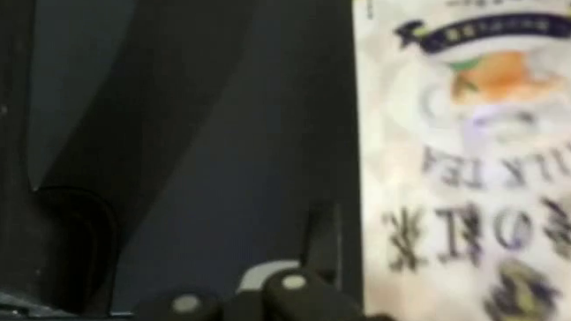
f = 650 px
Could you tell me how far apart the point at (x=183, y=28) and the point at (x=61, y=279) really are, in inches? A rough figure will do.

4 inches

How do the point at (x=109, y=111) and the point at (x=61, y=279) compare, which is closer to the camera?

the point at (x=61, y=279)

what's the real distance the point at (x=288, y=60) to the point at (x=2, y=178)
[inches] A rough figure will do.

4 inches

